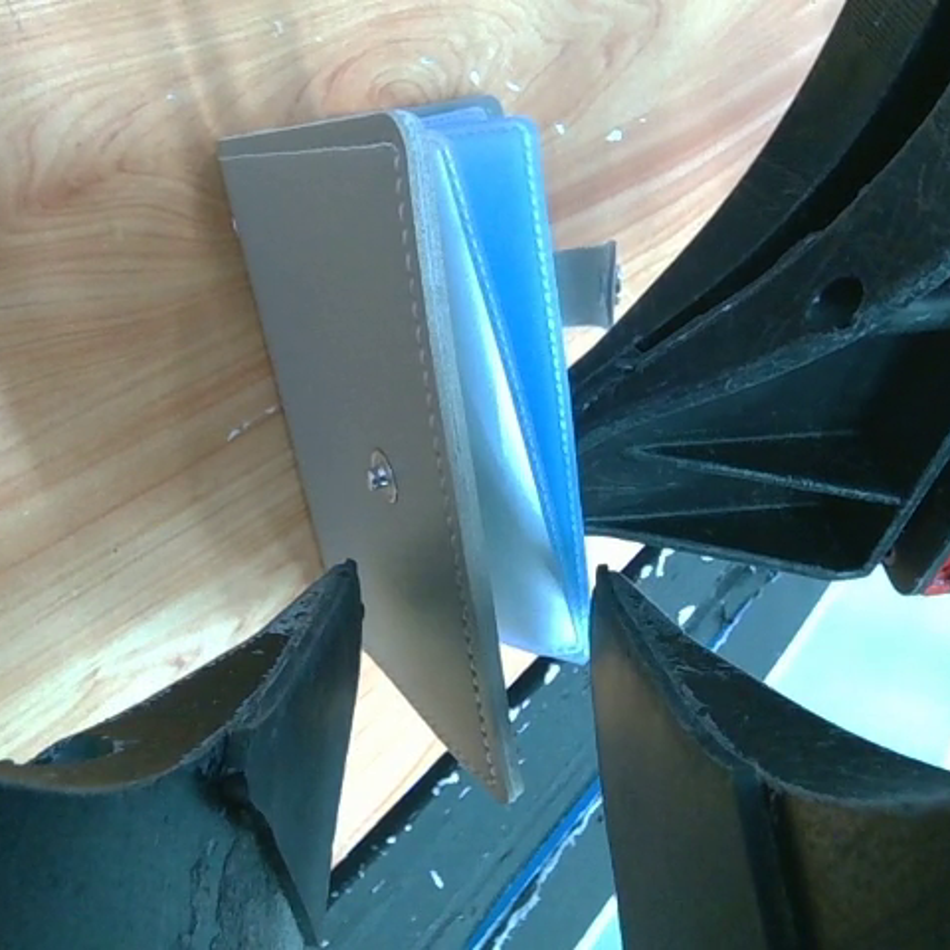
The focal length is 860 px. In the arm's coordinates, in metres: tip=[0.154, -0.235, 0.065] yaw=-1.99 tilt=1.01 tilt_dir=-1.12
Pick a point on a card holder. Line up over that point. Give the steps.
Card holder: at (384, 198)
Where the gripper would land: (402, 560)
Gap right in the image ≈ -0.022 m
Gap up in the image ≈ 0.062 m
Image right, in the arm's axes = (cos(yaw), sin(yaw)) = (cos(-1.99), sin(-1.99)) = (-0.407, -0.913)
Image up, in the arm's axes = (-sin(yaw), cos(yaw)) = (0.913, -0.407)
Move = gap right × image right + gap up × image up = -0.022 × (-0.407, -0.913) + 0.062 × (0.913, -0.407) = (0.066, -0.005) m
New position = tip + move = (0.154, -0.235) + (0.066, -0.005) = (0.220, -0.240) m
Distance to move = √(0.066² + (-0.005)²) = 0.066 m
Lined up before the move (within 0.02 m)? 0.066 ≥ 0.02, so no
